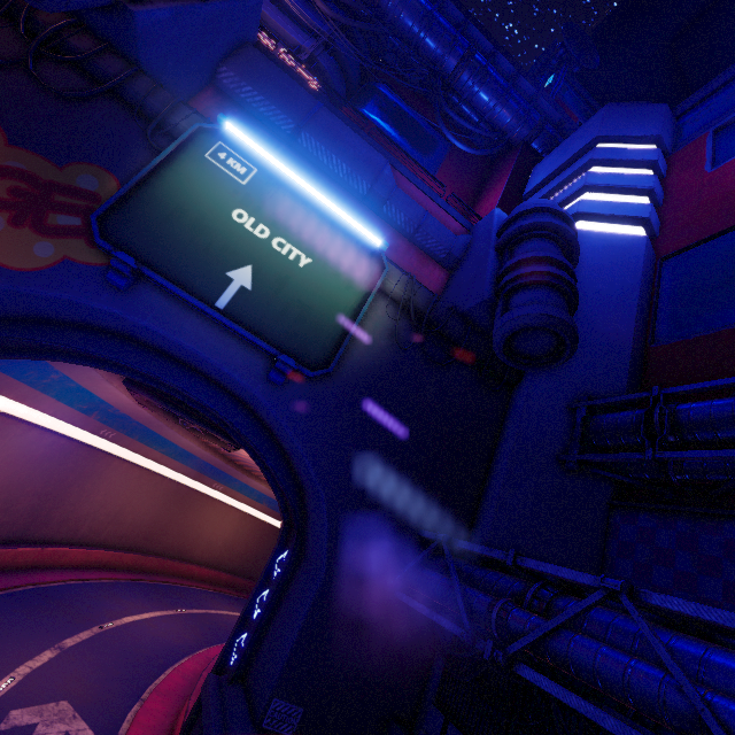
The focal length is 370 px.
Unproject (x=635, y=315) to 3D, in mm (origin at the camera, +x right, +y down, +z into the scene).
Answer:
(11521, -2245, 15789)

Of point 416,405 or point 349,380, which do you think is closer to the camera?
point 349,380

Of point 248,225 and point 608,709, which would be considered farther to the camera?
point 248,225

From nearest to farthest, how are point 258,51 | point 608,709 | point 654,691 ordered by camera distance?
point 654,691 < point 608,709 < point 258,51

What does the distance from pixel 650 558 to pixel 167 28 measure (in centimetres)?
2159

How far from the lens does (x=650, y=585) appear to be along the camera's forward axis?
400 inches

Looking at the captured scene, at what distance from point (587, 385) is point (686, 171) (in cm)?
1443

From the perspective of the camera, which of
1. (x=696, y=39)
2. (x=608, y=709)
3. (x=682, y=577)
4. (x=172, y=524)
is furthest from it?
(x=696, y=39)

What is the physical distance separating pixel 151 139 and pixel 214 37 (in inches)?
240

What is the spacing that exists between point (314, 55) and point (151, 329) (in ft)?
96.0

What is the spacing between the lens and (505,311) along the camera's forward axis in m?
12.9

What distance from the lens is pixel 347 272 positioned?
42.3 feet

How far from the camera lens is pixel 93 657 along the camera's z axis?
17.7m

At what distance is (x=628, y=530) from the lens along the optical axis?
11.4 meters

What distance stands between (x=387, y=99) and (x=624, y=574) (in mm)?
37498

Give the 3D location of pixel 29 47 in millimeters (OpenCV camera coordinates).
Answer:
(-9404, -8894, 10219)

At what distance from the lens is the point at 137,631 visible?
22.3 metres

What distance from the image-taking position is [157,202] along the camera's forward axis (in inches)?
420

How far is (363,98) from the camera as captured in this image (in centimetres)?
3153

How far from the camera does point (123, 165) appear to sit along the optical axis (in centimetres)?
1113

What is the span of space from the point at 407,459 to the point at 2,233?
1311 cm

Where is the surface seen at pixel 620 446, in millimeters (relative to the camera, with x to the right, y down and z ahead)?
(8559, 2659, 12422)

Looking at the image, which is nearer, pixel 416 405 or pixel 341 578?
pixel 341 578
